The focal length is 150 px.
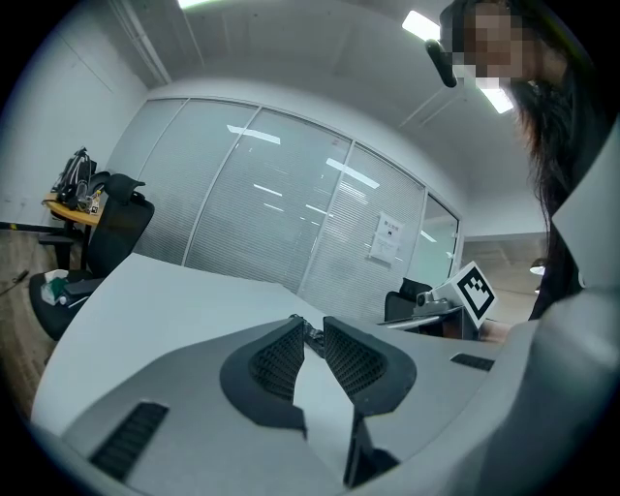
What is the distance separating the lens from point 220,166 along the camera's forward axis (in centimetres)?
108.0

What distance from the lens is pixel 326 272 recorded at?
1.253 m

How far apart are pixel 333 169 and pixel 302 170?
11.51 inches

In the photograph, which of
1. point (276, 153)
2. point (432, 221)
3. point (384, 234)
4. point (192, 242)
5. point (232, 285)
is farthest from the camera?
point (432, 221)

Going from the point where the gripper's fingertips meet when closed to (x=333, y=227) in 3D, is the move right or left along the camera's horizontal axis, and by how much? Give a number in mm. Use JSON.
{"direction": "right", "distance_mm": 193}

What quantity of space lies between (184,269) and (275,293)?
52.9cm

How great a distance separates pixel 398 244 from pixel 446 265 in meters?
1.002

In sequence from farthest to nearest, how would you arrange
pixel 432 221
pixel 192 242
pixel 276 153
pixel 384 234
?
pixel 432 221 > pixel 384 234 > pixel 276 153 > pixel 192 242

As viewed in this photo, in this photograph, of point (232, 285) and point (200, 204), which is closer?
point (232, 285)

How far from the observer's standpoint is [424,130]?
147.6 centimetres

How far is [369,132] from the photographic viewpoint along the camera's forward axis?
1332mm

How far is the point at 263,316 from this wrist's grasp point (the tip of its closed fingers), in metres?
0.529

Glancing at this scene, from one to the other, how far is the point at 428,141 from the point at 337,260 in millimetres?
2212

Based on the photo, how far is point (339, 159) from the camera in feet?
4.168

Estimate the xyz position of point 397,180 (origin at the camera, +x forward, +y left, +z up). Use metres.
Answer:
(1.378, -0.947, 0.732)

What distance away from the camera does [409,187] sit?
1.406m

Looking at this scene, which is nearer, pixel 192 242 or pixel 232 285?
pixel 232 285

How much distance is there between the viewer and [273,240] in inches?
46.43

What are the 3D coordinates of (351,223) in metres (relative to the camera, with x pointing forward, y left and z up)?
(1.286, -0.366, 0.221)

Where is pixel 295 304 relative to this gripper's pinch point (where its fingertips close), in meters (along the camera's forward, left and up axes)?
(0.709, 0.094, -0.280)

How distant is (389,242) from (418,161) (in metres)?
1.205

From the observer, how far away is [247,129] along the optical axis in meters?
1.114

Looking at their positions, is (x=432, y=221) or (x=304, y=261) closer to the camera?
(x=304, y=261)

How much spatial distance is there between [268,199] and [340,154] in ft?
2.690

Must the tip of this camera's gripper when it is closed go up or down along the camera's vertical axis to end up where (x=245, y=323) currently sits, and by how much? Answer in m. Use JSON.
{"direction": "down", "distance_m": 0.207}

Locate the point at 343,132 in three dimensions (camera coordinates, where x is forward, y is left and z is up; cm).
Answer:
(125.2, -33.5, 118.4)

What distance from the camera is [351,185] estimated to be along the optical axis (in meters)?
1.287
